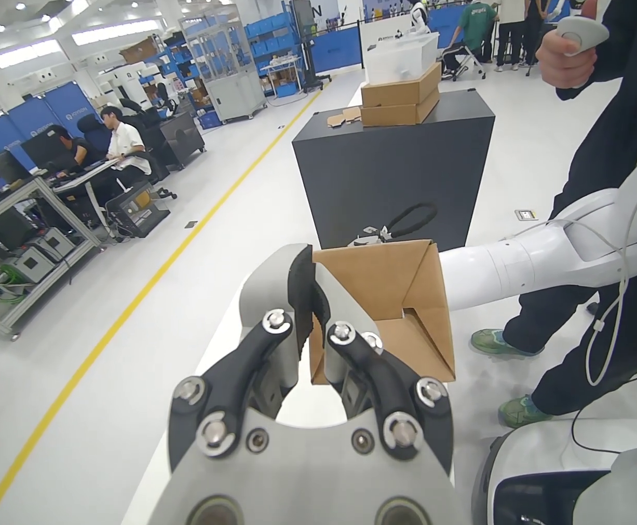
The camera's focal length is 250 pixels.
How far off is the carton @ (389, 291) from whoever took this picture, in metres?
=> 0.15
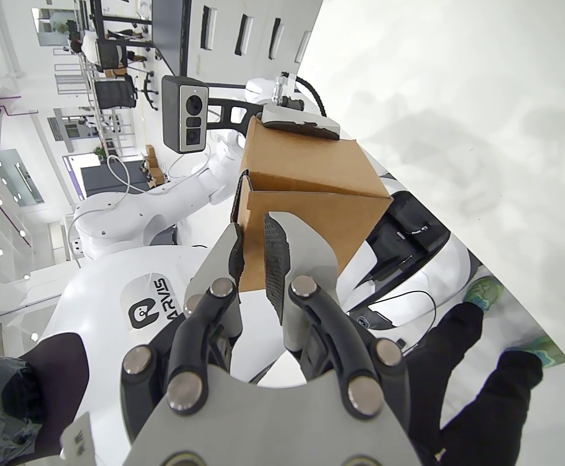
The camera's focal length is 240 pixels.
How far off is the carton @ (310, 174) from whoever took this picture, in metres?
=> 0.14
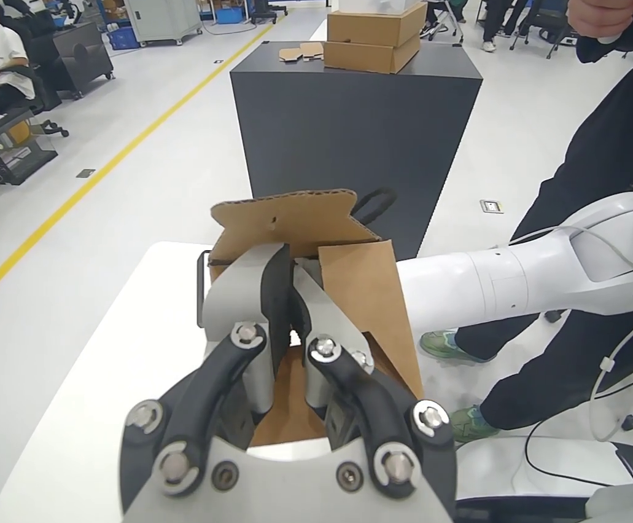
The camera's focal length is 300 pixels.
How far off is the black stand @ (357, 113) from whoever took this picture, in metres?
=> 0.94
